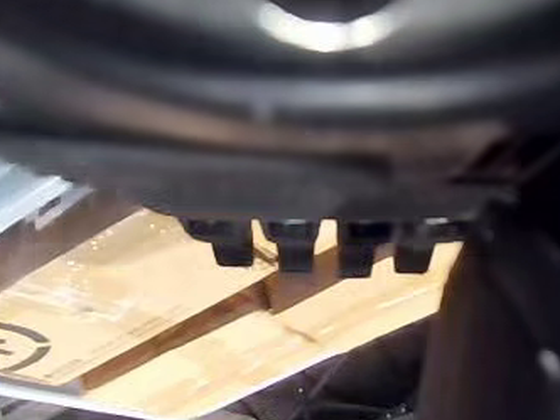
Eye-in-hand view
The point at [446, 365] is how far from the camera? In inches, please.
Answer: 2.4 in
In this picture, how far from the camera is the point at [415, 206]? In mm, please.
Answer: 69 mm
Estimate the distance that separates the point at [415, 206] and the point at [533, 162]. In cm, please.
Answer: 1.9 cm
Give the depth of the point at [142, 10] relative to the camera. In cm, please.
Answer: 4.9 cm
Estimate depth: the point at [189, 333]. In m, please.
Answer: 0.404 m
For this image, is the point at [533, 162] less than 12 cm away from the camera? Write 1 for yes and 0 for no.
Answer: 1
